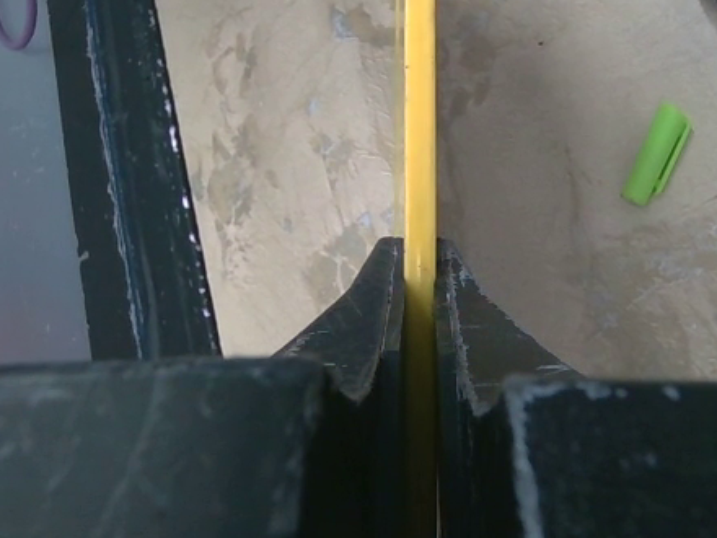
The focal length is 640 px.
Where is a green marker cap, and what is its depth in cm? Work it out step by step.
Location: (668, 132)
Opposite edges: (637, 204), (679, 111)
Size in the image = √((679 − 637)² + (204 − 111)²) = 102 px
Actual size ≈ 4.1 cm
Distance = focal length × actual size / size in the image = 640 × 4.1 / 102 = 25.7 cm
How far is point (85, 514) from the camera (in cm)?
2.9
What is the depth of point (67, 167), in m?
0.465
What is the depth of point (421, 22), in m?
0.119
